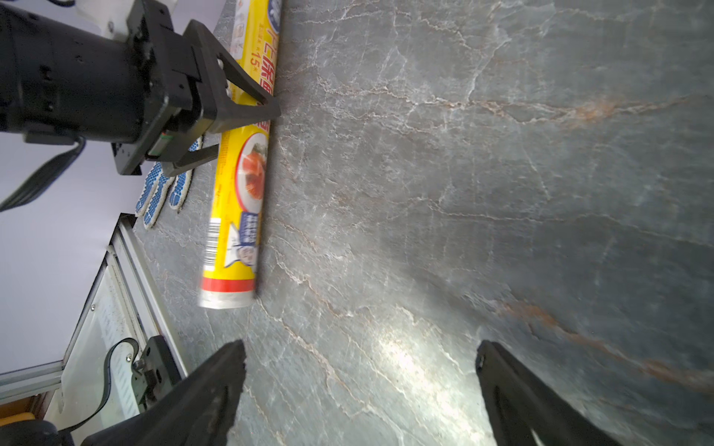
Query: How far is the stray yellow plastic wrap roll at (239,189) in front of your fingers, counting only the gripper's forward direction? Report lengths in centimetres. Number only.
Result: 13.1
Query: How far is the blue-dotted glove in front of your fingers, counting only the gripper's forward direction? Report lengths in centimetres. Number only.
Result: 25.9
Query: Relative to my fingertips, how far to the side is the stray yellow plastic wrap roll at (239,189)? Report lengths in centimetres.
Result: left by 9.9
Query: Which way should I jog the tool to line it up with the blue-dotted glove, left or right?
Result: left
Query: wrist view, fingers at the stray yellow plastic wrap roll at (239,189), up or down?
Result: up
